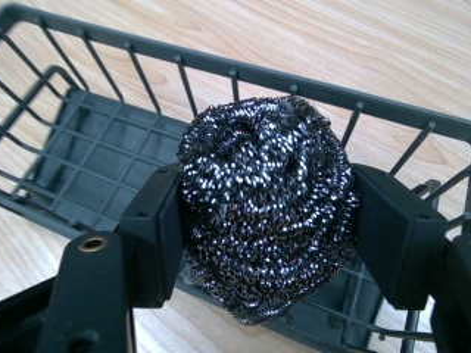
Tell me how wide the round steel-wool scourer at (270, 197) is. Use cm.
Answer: 4.7 centimetres
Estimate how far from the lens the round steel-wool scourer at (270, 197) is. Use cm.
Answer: 8.3 centimetres
